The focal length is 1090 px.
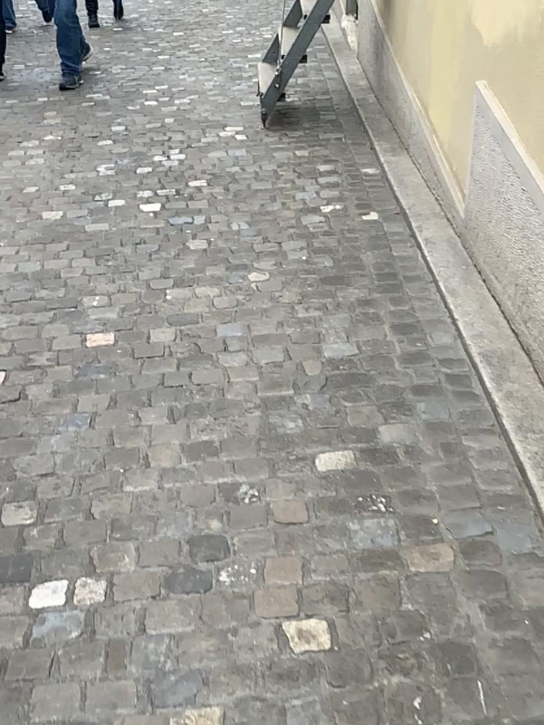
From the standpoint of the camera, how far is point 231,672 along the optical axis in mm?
2055

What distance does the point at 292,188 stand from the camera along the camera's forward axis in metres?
4.72

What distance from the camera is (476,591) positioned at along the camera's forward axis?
222cm

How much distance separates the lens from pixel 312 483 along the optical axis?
8.54 ft

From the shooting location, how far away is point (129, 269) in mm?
3881

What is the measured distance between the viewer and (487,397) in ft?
9.54

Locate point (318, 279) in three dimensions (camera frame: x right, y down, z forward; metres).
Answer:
(0.16, -0.28, 3.73)

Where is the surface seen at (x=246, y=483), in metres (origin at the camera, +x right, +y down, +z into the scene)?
(-0.06, 0.29, 2.61)

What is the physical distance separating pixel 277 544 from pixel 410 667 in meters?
0.46

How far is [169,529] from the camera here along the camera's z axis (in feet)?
8.10

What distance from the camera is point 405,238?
408 cm

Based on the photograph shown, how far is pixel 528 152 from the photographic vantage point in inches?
116

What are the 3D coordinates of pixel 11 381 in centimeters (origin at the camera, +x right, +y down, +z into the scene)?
(-75, 6, 314)
